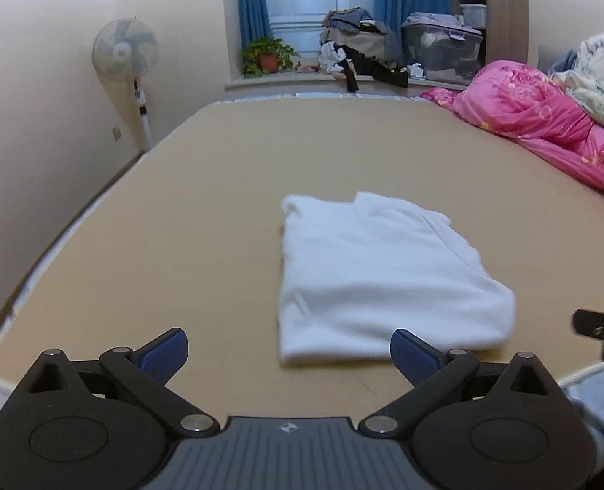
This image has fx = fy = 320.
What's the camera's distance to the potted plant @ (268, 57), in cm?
213 cm
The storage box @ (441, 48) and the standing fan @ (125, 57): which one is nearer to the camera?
the standing fan
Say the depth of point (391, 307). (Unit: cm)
33 cm
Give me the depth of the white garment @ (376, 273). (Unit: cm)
35 cm
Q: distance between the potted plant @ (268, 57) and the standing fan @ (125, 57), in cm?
111 cm
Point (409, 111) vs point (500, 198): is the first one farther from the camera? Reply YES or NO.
YES
